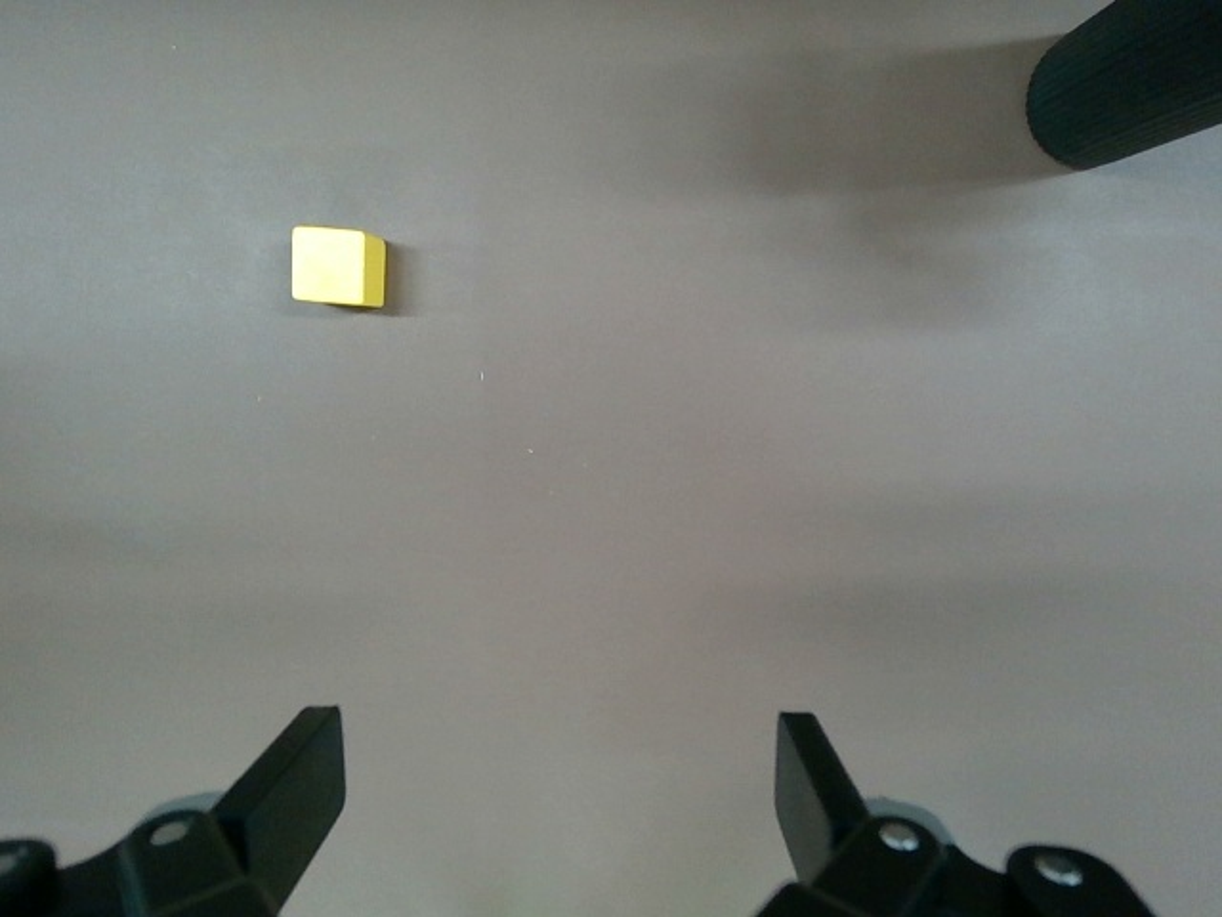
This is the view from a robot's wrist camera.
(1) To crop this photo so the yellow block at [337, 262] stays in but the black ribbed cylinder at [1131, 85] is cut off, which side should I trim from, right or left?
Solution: right
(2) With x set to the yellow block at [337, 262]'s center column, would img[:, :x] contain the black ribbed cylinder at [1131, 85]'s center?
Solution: no
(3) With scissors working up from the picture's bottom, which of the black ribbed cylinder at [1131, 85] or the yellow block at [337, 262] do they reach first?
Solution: the yellow block
